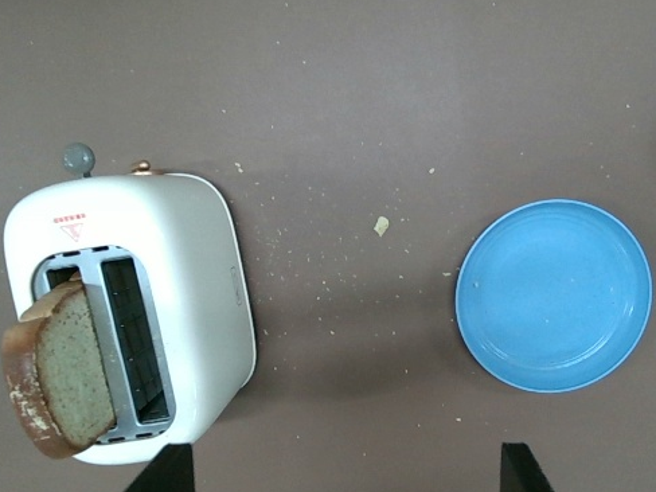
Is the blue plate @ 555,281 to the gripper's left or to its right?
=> right
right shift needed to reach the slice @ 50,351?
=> no
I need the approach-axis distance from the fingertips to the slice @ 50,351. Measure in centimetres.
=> approximately 16.7 centimetres
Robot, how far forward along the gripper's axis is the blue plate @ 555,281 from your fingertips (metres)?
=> approximately 0.373 metres
